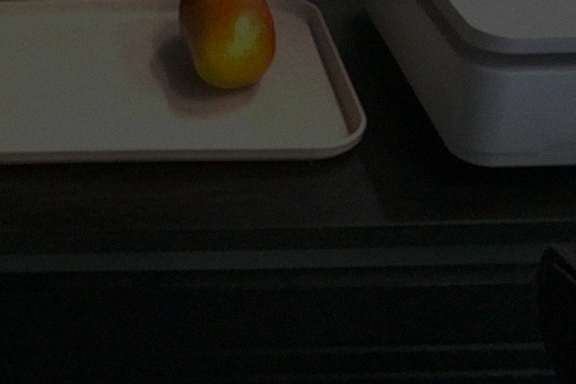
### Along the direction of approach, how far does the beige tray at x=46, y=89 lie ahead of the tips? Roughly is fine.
about 0.34m

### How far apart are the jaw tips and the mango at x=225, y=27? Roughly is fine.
about 0.35m

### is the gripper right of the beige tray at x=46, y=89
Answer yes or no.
yes

